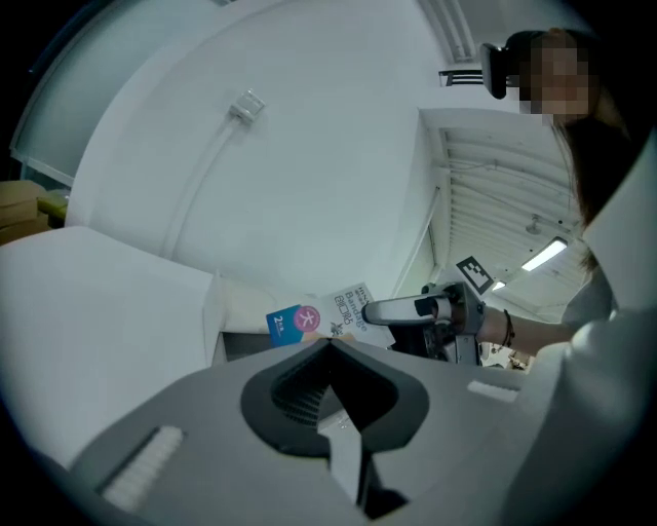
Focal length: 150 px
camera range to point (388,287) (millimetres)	1658
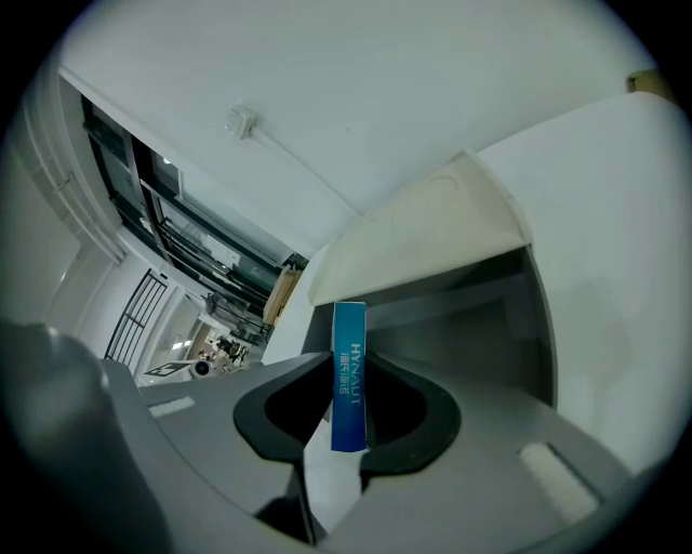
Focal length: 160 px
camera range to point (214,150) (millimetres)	428
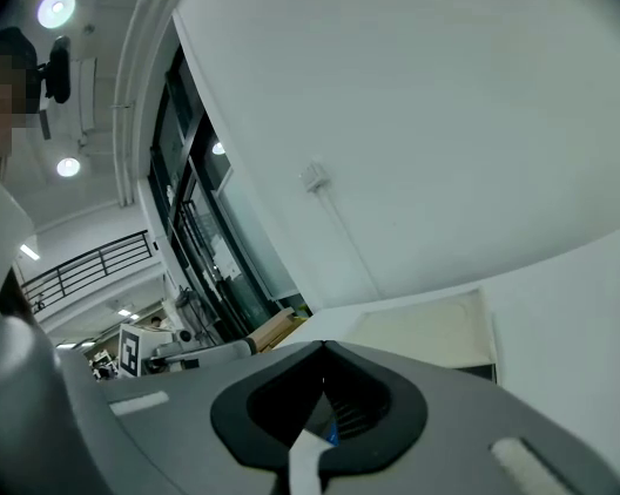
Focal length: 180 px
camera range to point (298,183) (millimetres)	688
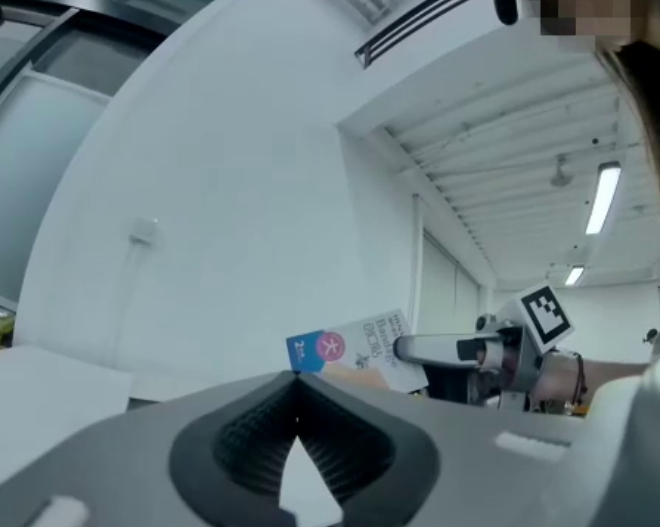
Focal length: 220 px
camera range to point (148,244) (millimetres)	664
